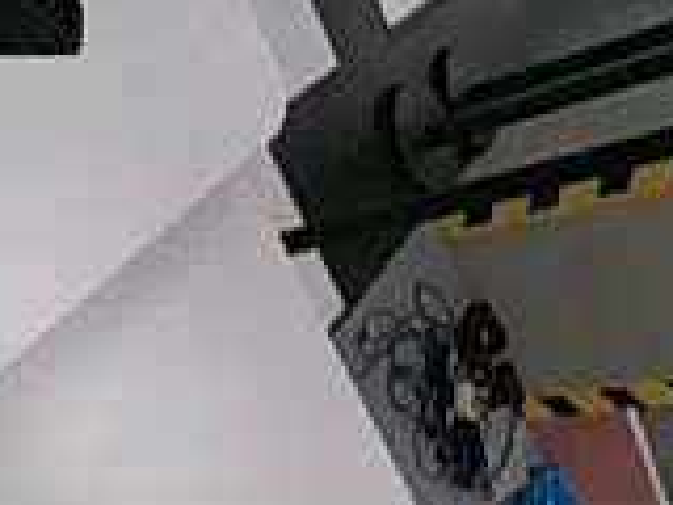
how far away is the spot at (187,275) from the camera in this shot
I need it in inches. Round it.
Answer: 22 inches or so.
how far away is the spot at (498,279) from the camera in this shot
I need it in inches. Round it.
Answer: 97 inches or so.
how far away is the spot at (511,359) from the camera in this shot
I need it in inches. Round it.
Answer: 100 inches or so.
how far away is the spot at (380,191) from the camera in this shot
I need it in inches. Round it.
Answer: 88 inches or so.
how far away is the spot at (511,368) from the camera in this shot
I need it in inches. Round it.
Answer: 98 inches or so.
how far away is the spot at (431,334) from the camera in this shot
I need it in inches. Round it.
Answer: 88 inches or so.
